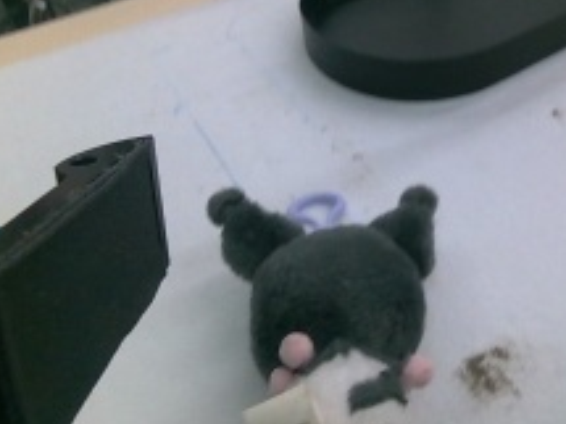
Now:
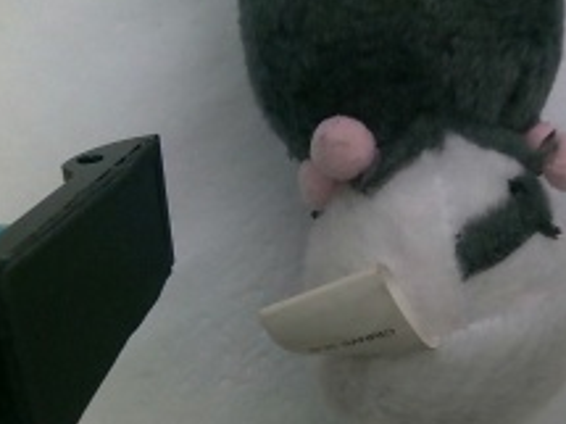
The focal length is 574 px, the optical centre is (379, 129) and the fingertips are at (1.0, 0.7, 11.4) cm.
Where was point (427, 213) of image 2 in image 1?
[333, 386]
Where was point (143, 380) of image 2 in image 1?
out of view
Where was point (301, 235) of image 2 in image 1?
out of view
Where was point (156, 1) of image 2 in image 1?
[195, 309]
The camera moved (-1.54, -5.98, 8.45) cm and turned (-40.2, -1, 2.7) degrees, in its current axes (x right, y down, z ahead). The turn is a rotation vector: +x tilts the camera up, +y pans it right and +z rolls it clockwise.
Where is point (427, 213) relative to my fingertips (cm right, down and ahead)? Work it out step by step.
Match in image 1: (333, 386)
Lens distortion: small
Corrected for the turn = (333, 386) rotated by (40.2, 1, -2.7) degrees = (348, -35)
Disparity in y = -35 - 213 = -248 px
Pixels from centre = -35 - 129 = -164 px
Depth = (focal length * move down - pixels from centre * move ahead) / disparity = (574 * (-5.98) - (-164) * 8.45) / (-248) = (-3432.52 - (-1385.8)) / (-248) = -2046.72 / (-248) = 8.3 cm
Right of the camera = (x - centre x) * depth / focal length = (427 - 379) * 8.3 / 574 = 0.7 cm
Down from the camera = (y - centre y) * depth / focal length = (213 - 129) * 8.3 / 574 = 1.2 cm
From the fingertips = (right, down, depth) - fingertips = (0.7, 1.2, 8.3) - (1.0, 0.7, 11.4) = (-0.3, 0.5, -3.1) cm
Between the fingers? maybe
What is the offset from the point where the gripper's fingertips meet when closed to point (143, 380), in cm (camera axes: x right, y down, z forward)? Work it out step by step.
Match in image 1: out of view, so can't triangulate
Depth ~ 13.3 cm
Right of the camera = (x - centre x) * depth / focal length = (143 - 379) * 13.3 / 574 = -5.5 cm
Down from the camera = (y - centre y) * depth / focal length = (380 - 129) * 13.3 / 574 = 5.8 cm
From the fingertips = (right, down, depth) - fingertips = (-5.5, 5.8, 13.3) - (1.0, 0.7, 11.4) = (-6.5, 5.1, 1.9) cm
Between the fingers? no
